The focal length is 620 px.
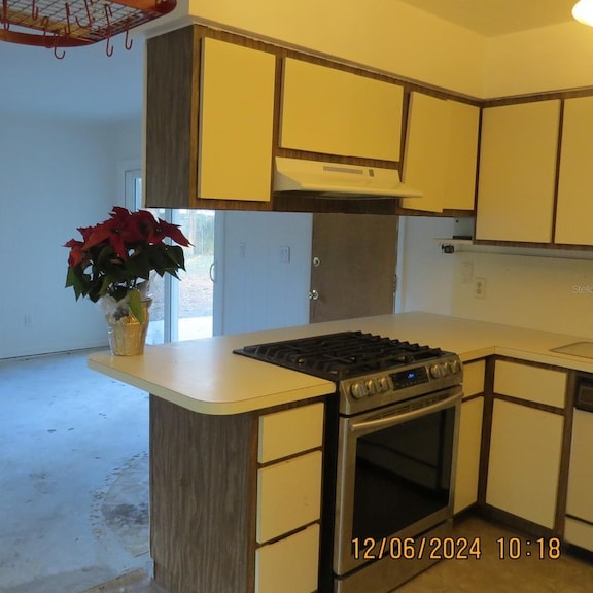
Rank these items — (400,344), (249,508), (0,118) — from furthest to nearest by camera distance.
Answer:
(0,118) > (400,344) > (249,508)

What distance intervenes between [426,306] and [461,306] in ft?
0.72

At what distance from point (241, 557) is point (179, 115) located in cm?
151

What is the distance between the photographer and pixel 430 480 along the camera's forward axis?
2.52 meters

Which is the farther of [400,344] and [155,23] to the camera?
[400,344]

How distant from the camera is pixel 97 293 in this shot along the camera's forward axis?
84.5 inches

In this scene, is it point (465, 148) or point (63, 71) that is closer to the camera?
point (465, 148)

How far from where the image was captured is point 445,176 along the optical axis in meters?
3.09

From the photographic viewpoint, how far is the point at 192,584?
2.21 meters

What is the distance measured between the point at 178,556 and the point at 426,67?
2378mm

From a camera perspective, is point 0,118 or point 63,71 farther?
point 0,118

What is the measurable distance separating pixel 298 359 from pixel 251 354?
0.23m

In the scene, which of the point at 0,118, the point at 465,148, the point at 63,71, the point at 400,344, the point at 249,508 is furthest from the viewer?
the point at 0,118

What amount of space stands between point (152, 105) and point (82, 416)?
115 inches

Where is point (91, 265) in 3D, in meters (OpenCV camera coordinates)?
(-0.71, -0.11, 2.12)

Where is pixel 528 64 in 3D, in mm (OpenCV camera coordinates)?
(1160, -1160, 3084)

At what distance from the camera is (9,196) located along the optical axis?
20.0 ft

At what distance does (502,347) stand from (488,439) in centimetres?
44

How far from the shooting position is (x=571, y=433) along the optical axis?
259 centimetres

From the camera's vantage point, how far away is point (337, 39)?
8.18ft

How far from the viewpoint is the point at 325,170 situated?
100.0 inches

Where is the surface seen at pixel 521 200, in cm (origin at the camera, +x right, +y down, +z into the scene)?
(112, -48, 307)

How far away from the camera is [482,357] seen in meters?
2.77
